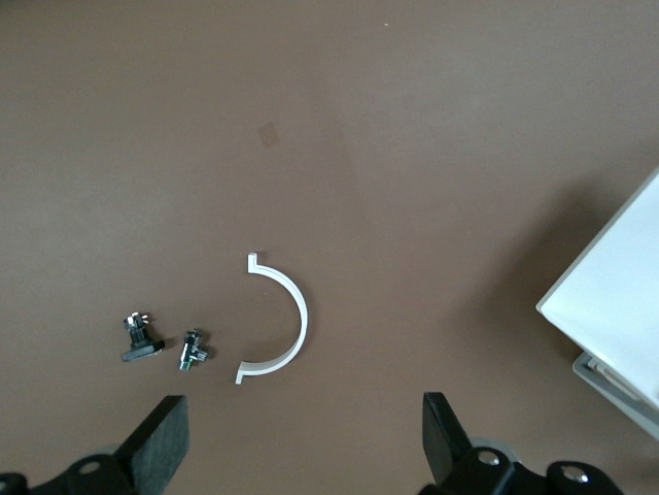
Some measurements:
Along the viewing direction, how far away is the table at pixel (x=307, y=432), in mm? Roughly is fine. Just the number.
616
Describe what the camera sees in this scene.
The view looks down on a plain brown surface with a few small parts lying on it, including a curved piece and two small dark and metallic pieces. Black gripper fingers reach in from the bottom edge. Part of a white, box-like object shows at the right side and casts a shadow.
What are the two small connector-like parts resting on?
A flat brown surface
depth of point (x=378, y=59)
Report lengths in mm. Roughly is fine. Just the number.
532
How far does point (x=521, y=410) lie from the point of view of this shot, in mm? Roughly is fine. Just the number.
614
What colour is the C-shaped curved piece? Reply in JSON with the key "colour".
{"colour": "white"}
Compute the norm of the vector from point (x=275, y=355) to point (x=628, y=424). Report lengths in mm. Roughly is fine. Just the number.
560
